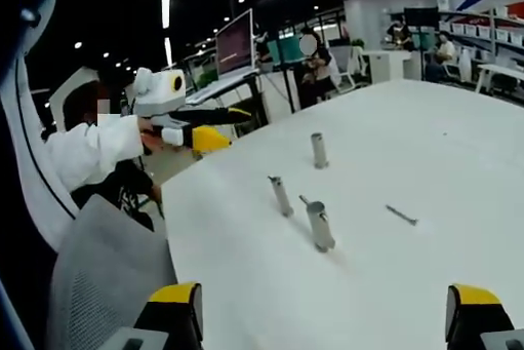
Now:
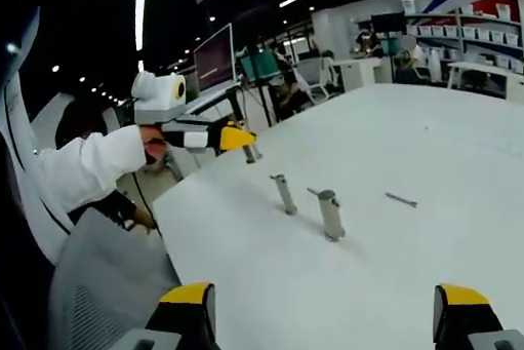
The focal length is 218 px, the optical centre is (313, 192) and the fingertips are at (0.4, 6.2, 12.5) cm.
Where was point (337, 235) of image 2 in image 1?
[327, 246]
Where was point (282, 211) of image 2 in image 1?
[279, 213]
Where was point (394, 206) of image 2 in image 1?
[393, 221]
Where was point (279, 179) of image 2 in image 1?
[275, 181]
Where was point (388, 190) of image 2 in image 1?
[389, 203]
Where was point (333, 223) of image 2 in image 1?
[323, 234]
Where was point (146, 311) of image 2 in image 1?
[138, 306]
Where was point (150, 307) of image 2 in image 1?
[141, 304]
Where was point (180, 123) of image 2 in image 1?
[171, 117]
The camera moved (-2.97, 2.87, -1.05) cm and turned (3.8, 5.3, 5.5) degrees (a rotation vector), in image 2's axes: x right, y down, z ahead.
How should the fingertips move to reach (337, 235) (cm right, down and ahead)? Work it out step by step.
In image 1: (327, 246)
Lens distortion: small
With the camera's turn undone = (327, 246) rotated by (-3.8, -5.3, -5.5) degrees = (313, 261)
Shift in y = 261 - 235 = 26 px
Pixels from centre = 261 - 192 = 69 px
Depth = (focal length * move down - pixels from centre * move ahead) / shift = (218 * 2.87 - 69 * (-1.05)) / 26 = (625.66 - (-72.45)) / 26 = 698.11 / 26 = 26.9 cm
Right of the camera ≈ 3.1 cm
Down from the camera ≈ 5.4 cm
Offset = (right, down, depth) - fingertips = (3.1, 5.4, 26.9) - (0.4, 6.2, 12.5) = (2.7, -0.8, 14.4) cm
Between the fingers? no
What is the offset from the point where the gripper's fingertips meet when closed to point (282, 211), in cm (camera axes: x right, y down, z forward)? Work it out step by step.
In image 1: (279, 213)
Lens distortion: small
With the camera's turn undone = (279, 213) rotated by (-3.8, -5.3, -5.5) degrees = (261, 232)
Shift in x = 261 - 282 = -21 px
Pixels from centre = 261 - 313 = -52 px
Depth = (focal length * move right - pixels from centre * move ahead) / shift = (218 * (-2.97) - (-52) * (-1.05)) / (-21) = (-647.46 - 54.6) / (-21) = -702.06 / (-21) = 33.4 cm
Right of the camera = (x - centre x) * depth / focal length = (282 - 313) * 33.4 / 218 = -4.7 cm
Down from the camera = (y - centre y) * depth / focal length = (211 - 192) * 33.4 / 218 = 2.9 cm
Offset = (right, down, depth) - fingertips = (-4.7, 2.9, 33.4) - (0.4, 6.2, 12.5) = (-5.1, -3.3, 20.9) cm
Between the fingers? no
